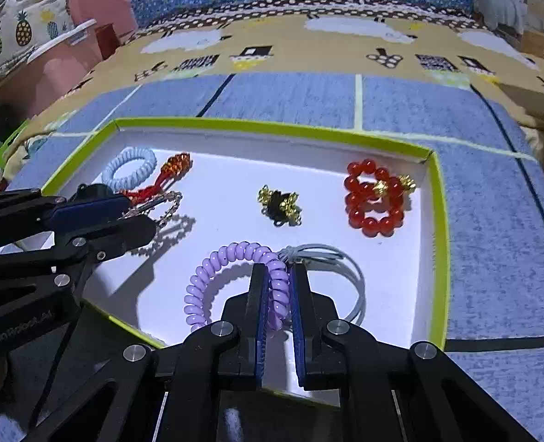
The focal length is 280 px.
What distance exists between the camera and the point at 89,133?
0.30 m

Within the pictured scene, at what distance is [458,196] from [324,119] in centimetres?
13.1

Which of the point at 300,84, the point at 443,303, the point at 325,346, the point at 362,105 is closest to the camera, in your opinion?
the point at 325,346

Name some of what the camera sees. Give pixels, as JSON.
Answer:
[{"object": "purple coil band", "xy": [227, 258]}]

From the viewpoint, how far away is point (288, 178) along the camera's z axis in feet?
0.64

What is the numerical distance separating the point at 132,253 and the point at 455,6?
4.933 feet

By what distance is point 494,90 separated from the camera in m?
0.39

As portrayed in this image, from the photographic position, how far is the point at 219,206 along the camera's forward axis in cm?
18.6

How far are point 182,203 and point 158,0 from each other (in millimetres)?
1418

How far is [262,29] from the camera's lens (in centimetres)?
71.5

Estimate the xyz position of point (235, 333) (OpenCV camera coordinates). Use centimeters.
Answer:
(-1.0, 3.2, 7.6)

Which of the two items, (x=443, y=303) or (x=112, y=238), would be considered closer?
(x=443, y=303)

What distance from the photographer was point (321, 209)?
174 millimetres

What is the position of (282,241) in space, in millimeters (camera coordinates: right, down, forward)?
(6, 12, 164)

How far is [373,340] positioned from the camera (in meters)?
0.07

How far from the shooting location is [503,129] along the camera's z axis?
20.5cm

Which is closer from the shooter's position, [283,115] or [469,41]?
[283,115]

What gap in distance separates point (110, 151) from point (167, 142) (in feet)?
0.22
